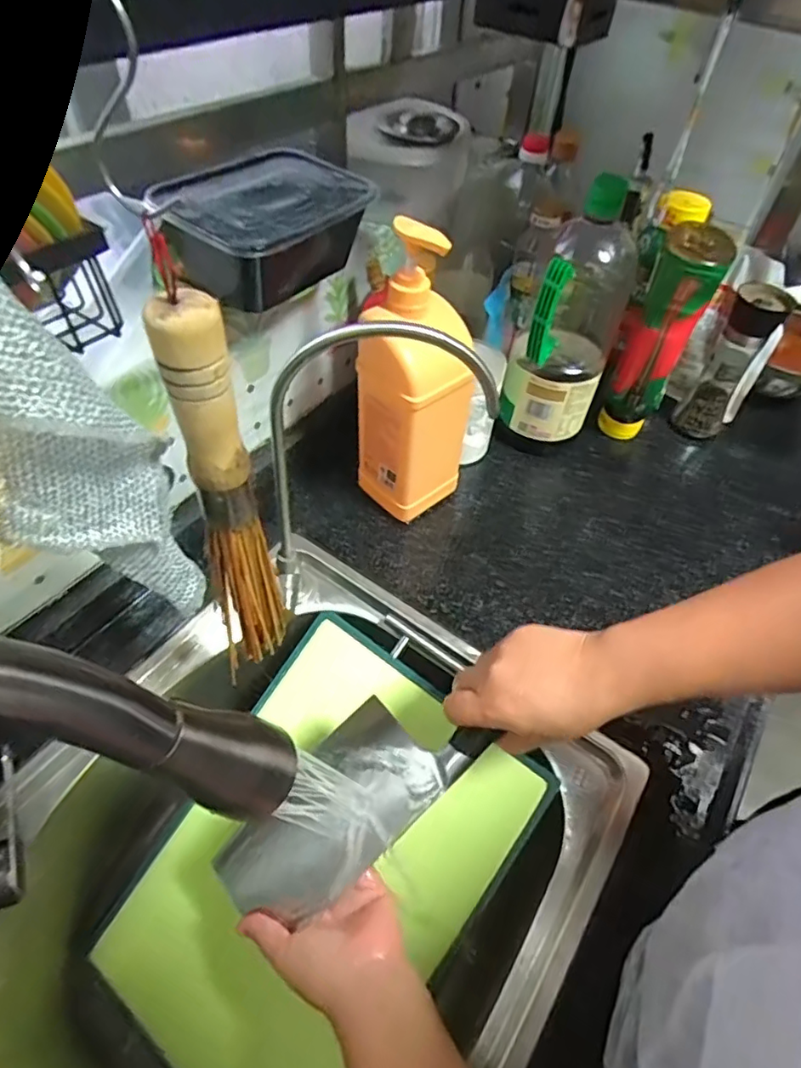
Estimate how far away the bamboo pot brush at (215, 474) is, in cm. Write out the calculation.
Opposite edges: (153, 223), (262, 661)
Physical size parallel to the image plane ≈ 24.0 cm
Size in pixels = √((262 - 153)² + (661 - 223)²) = 451 px
Focal length ≈ 570 px
Distance = focal length × physical size / size in pixels = 570 × 24.0 / 451 = 30.3 cm
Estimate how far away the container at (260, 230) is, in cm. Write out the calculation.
Opposite edges: (172, 255), (376, 193)
Physical size parallel to the image plane ≈ 17.6 cm
Size in pixels = √((376 - 172)² + (255 - 193)²) = 213 px
Distance = focal length × physical size / size in pixels = 570 × 17.6 / 213 = 47.1 cm
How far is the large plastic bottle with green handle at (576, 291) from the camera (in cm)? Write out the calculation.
Opposite edges: (624, 177), (528, 442)
Physical size parallel to the image plane ≈ 31.0 cm
Size in pixels = √((624 - 528)² + (442 - 177)²) = 282 px
Distance = focal length × physical size / size in pixels = 570 × 31.0 / 282 = 62.7 cm
